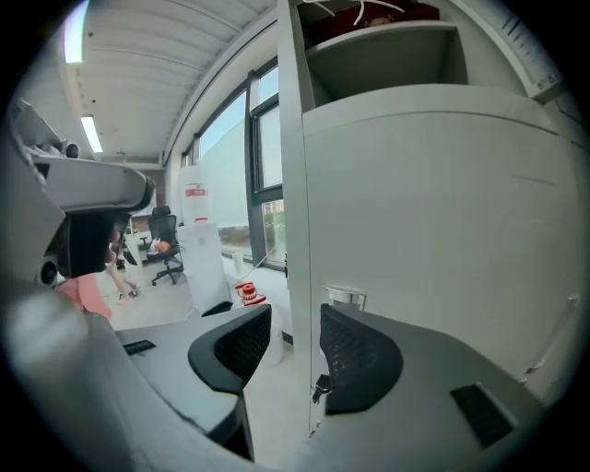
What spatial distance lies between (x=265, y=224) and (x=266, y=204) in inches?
7.58

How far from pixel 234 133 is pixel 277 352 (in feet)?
6.769

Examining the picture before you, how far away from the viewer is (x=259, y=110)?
99.8 cm

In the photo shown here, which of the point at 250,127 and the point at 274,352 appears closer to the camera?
the point at 274,352

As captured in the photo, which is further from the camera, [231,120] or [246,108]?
[231,120]

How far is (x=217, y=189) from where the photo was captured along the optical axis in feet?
5.512

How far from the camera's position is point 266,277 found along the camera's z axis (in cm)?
108.0

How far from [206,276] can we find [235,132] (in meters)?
1.556

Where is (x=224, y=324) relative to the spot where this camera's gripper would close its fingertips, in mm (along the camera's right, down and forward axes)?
(-32, -4, -43)

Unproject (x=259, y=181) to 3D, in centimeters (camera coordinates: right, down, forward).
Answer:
(-32.0, -48.1, 117.3)

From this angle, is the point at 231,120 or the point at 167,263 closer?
the point at 231,120

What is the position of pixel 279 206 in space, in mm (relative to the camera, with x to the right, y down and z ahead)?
(-136, -244, 1185)

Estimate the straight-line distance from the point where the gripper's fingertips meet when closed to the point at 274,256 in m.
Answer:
1.242

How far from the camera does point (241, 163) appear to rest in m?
1.315

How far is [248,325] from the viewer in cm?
7.2

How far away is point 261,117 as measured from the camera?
1059 mm

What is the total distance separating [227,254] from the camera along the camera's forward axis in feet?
5.484

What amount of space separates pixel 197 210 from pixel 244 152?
66.7 centimetres

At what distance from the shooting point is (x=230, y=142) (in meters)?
1.402

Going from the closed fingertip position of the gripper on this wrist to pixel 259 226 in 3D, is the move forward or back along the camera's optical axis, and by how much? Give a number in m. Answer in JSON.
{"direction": "forward", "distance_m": 1.194}

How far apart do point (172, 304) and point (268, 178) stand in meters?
1.691

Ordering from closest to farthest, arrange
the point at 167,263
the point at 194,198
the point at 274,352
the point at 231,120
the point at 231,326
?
the point at 231,326 → the point at 274,352 → the point at 194,198 → the point at 231,120 → the point at 167,263

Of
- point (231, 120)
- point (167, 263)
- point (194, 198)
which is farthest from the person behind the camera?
point (167, 263)

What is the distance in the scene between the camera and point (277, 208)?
1204 mm

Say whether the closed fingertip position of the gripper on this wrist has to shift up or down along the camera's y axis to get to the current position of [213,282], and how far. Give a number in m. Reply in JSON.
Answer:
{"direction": "down", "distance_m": 0.345}

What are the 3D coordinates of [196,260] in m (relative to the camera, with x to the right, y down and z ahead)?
(-0.783, 0.200, 0.965)

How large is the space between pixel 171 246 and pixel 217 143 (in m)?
1.820
